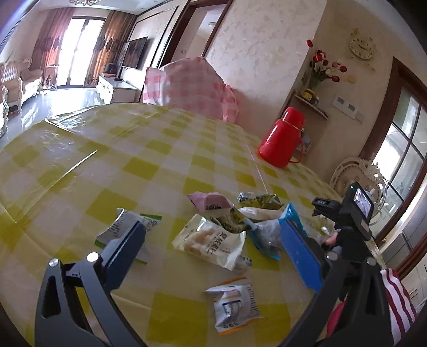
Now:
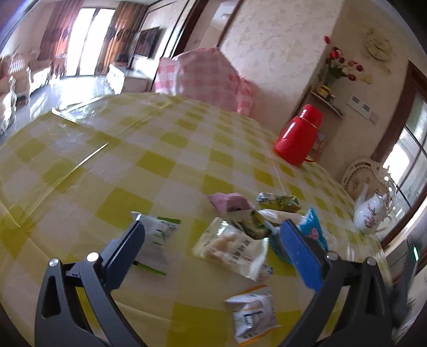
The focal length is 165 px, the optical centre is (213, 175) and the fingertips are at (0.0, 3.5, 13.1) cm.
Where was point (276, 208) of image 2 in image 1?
[256, 206]
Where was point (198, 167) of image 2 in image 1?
[180, 171]
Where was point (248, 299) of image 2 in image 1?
[226, 288]
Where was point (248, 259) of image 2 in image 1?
[225, 251]
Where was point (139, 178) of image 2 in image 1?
[125, 181]
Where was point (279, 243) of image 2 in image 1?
[260, 239]
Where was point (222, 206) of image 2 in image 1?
[200, 203]
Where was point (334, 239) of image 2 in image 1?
[318, 234]
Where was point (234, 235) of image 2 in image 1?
[212, 228]
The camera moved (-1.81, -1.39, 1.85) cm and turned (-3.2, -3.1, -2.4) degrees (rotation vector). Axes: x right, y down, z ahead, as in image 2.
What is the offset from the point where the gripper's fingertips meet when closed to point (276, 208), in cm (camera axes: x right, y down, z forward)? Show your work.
Same point in image 1: (256, 206)
Lens distortion: too large to triangulate
Depth ~ 28.8 cm
Right of the camera ~ 11.8 cm
Down from the camera ~ 6.2 cm
From the fingertips = (right, down, depth) - fingertips = (11.8, 6.2, 28.8) - (0.0, 3.5, 13.1) = (11.8, 2.7, 15.7) cm
Between the fingers? no
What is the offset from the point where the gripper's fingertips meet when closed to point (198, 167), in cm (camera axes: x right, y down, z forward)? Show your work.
Same point in image 1: (180, 171)
Lens distortion: small
Without the rotation = (180, 171) rotated by (3.2, 3.1, 2.4) degrees = (189, 161)
Shift in x = 189 - 198 = -9 px, too small to triangulate
Depth ~ 30.8 cm
Right of the camera = (x - centre x) * depth / focal length = (198 - 213) * 30.8 / 165 = -2.8 cm
Down from the camera = (y - centre y) * depth / focal length = (167 - 175) * 30.8 / 165 = -1.5 cm
From the fingertips = (right, down, depth) - fingertips = (-2.8, -1.5, 30.8) - (0.0, 3.5, 13.1) = (-2.8, -5.0, 17.7) cm
Between the fingers? no
